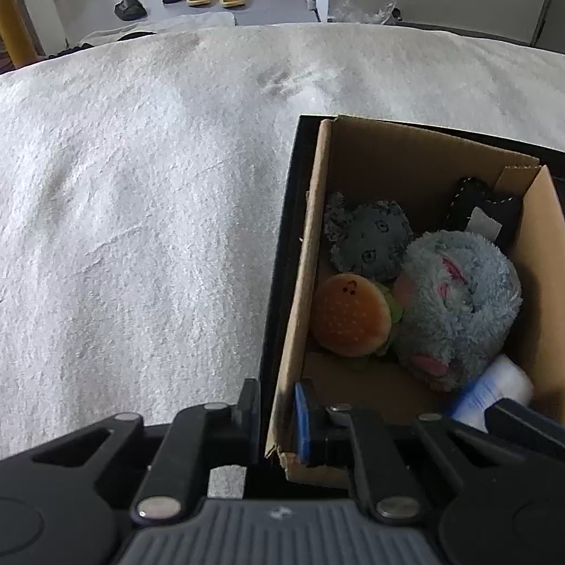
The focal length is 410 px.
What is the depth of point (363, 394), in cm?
21.3
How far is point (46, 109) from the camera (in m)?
0.39
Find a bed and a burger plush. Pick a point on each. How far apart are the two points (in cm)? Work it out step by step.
Bed: pixel (65, 228), depth ≈ 30.2 cm
Burger plush: pixel (353, 317), depth ≈ 20.7 cm
Gap across the image ≈ 22.5 cm
Depth gap = 30.2 - 20.7 = 9.5 cm
Distance = √(gap across the image² + depth gap²) = √(22.5² + 9.5²) = 24.4 cm
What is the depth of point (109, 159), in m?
0.34
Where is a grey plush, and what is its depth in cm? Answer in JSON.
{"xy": [372, 241], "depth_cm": 24.3}
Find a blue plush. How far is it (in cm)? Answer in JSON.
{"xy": [460, 310], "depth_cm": 18.7}
